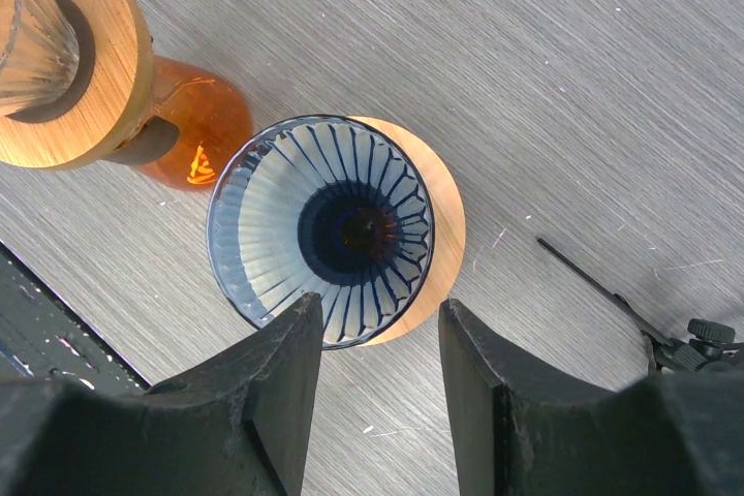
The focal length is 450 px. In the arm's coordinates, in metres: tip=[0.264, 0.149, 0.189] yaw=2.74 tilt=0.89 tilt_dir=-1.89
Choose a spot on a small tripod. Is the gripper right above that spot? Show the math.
Small tripod: pixel (711, 353)
Where the gripper would land: (389, 297)
Error right in the picture ≈ 0.172 m
Error up in the picture ≈ -0.036 m
Picture right, in the arm's axes = (cos(yaw), sin(yaw)) = (cos(2.74), sin(2.74)) = (-0.920, 0.391)
Picture up, in the arm's axes = (-sin(yaw), cos(yaw)) = (-0.391, -0.920)
Move = error right × picture right + error up × picture up = 0.172 × (-0.920, 0.391) + (-0.036) × (-0.391, -0.920) = (-0.144, 0.100) m
Target = tip + move = (0.264, 0.149) + (-0.144, 0.100) = (0.120, 0.249) m
Length of the move = √((-0.144)² + 0.100²) = 0.175 m
Lined up (within 0.02 m)? 0.175 ≥ 0.02, so no
